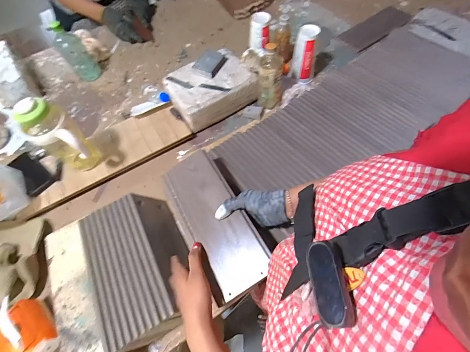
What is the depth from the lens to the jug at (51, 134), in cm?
65.7
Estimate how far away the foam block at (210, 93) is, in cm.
84.2
